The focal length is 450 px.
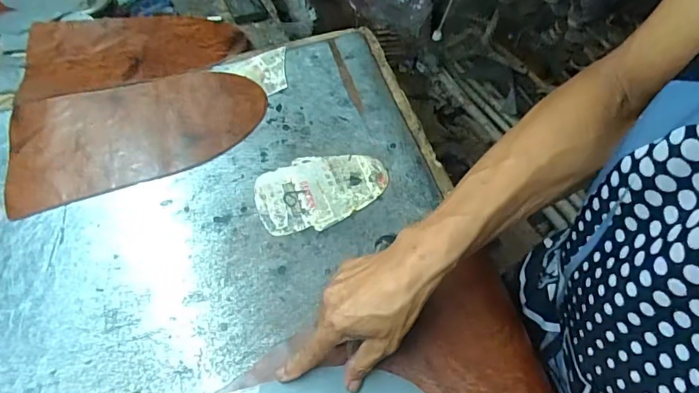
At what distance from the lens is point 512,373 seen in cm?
41.7

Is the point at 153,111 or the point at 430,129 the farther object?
the point at 430,129

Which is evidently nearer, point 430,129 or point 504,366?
point 504,366

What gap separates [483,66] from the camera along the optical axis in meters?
1.773

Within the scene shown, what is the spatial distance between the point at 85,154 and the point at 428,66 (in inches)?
58.76

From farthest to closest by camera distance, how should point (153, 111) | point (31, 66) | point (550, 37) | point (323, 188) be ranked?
point (550, 37) → point (31, 66) → point (153, 111) → point (323, 188)

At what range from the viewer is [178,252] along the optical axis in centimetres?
48.2

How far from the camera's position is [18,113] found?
0.573 m

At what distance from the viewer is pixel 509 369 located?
16.47 inches

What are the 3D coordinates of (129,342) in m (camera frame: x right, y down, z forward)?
(-0.210, 0.139, 0.428)

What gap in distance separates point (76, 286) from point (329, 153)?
0.305m

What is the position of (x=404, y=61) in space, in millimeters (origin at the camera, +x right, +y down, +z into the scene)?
(230, -562, 1874)

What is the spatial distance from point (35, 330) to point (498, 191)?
1.469ft

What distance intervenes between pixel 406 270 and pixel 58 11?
26.40 inches

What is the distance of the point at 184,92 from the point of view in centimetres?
59.5

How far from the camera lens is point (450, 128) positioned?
5.832 ft

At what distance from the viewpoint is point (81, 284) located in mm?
459

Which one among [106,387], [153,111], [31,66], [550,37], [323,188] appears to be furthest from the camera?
[550,37]

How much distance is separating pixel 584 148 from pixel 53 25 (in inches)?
28.70

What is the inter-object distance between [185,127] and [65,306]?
9.65 inches

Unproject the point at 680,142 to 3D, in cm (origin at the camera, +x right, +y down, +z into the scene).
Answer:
(18.2, -3.0, 24.7)

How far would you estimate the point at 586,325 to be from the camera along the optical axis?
0.346 metres

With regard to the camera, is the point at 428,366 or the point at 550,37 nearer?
the point at 428,366
